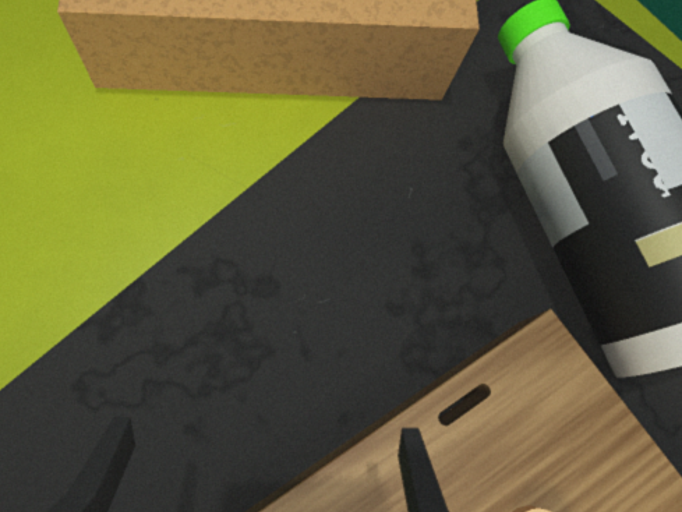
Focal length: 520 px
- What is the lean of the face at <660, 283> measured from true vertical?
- 46°
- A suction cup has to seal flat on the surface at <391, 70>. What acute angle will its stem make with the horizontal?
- 0°
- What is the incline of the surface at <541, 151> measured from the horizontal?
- 73°
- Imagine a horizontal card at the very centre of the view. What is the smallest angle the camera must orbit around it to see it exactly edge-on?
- 70°
